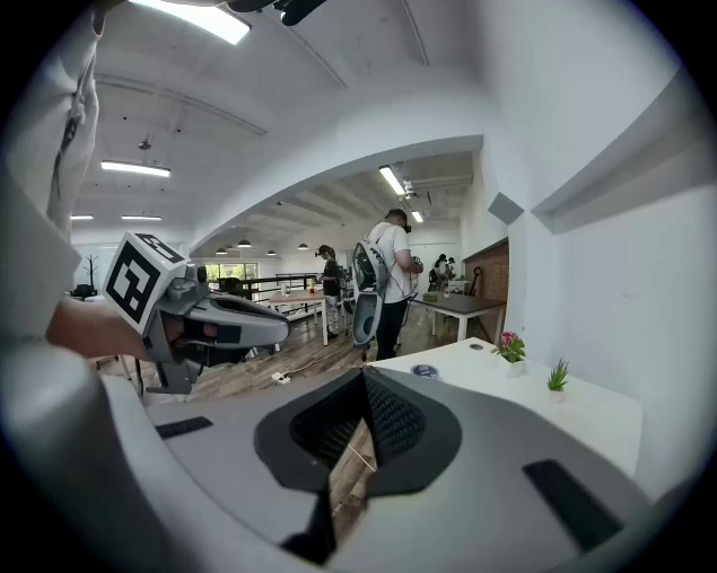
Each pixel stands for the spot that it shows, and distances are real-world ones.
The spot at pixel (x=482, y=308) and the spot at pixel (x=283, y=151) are 303 cm apart.
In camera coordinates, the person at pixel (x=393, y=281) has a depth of 143 cm.
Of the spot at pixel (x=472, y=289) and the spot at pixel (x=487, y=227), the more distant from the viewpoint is the spot at pixel (x=472, y=289).
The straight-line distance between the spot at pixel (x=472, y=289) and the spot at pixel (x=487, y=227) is 152 cm.
